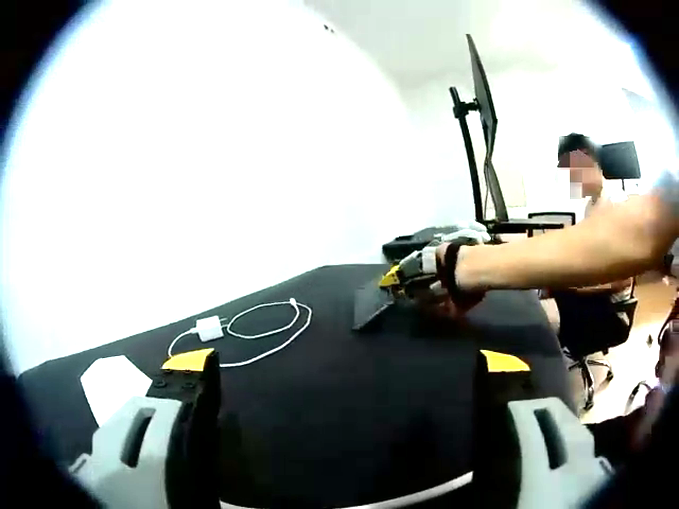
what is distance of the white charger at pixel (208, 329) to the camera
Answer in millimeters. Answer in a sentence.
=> The white charger at pixel (208, 329) lies at roughly 312 mm from the camera.
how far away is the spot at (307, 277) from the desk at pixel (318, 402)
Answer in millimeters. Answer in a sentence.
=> Going straight from the desk at pixel (318, 402) to the spot at (307, 277) covers 556 mm.
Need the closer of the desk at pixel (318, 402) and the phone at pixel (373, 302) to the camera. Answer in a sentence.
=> Of the desk at pixel (318, 402) and the phone at pixel (373, 302), the camera is closer to the desk.
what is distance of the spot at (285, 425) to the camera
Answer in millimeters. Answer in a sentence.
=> Relative to the camera, the spot at (285, 425) sits at a depth of 145 mm.
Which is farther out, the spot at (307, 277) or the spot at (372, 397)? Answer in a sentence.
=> Between the spot at (307, 277) and the spot at (372, 397), the more distant from the lens is the spot at (307, 277).
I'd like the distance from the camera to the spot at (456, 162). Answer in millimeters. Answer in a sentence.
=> From where the picture was taken, the spot at (456, 162) is about 1794 mm away.
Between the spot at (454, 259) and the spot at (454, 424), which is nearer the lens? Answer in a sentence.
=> Of the two, the spot at (454, 424) and the spot at (454, 259), the one nearest the camera is the spot at (454, 424).
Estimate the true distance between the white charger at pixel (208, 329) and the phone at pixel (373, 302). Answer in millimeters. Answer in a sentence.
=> The white charger at pixel (208, 329) and the phone at pixel (373, 302) sit about 285 mm from each other.
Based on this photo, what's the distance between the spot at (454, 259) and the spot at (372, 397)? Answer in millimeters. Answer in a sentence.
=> The vector from the spot at (454, 259) to the spot at (372, 397) has a length of 191 mm.
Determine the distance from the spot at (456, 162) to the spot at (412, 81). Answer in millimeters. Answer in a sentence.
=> The Euclidean distance from the spot at (456, 162) to the spot at (412, 81) measures 979 mm.
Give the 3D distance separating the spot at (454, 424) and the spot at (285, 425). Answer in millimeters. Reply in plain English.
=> Straight-line distance, the spot at (454, 424) to the spot at (285, 425): 137 mm.
